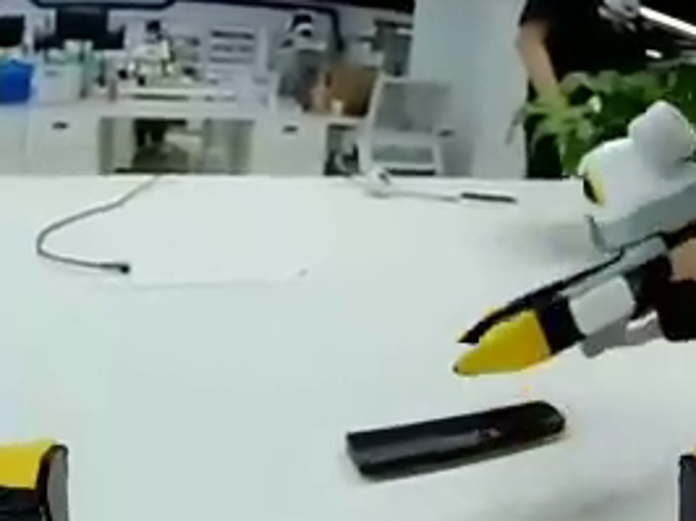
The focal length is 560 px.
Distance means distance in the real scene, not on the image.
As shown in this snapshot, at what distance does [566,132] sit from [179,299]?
0.593 meters

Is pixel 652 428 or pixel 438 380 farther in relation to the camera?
pixel 438 380

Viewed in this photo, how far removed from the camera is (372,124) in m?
2.956

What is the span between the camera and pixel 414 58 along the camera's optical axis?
3812 mm

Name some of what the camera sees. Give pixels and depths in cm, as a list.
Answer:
- slim black remote control (456, 435): 34.3 cm

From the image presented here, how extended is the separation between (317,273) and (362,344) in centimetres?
17.4

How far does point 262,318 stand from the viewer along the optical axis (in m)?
0.525

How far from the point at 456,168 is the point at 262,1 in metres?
2.502

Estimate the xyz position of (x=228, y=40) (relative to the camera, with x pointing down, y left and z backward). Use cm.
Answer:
(-187.3, 105.9, -446.6)

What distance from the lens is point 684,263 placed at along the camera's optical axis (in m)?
0.269

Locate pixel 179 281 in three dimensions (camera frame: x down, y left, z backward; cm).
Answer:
(2.6, 18.4, -58.7)

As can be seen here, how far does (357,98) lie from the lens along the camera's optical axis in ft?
10.049

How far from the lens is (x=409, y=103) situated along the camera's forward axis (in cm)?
309.2

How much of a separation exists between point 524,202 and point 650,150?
0.844 m

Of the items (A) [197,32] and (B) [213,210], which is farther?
(A) [197,32]

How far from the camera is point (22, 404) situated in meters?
0.336

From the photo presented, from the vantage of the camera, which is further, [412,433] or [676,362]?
[676,362]

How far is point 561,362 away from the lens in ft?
1.531
